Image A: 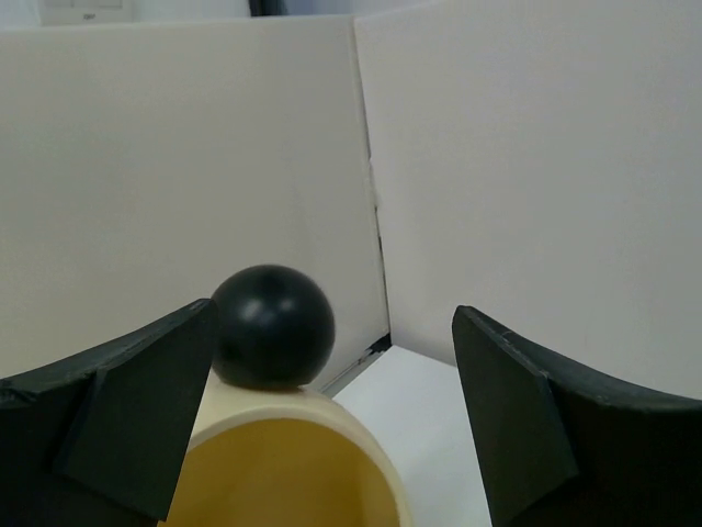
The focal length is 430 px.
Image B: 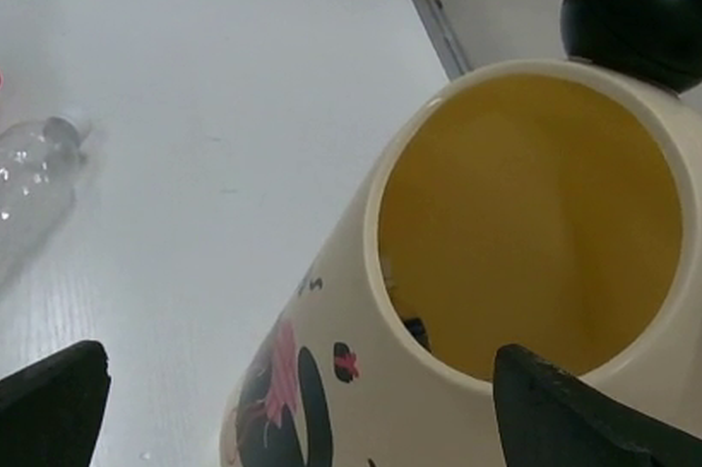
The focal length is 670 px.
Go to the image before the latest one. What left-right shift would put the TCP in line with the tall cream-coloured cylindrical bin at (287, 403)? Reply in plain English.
The side-to-side move that centers the gripper on the tall cream-coloured cylindrical bin at (287, 403) is 2.6 cm to the left.

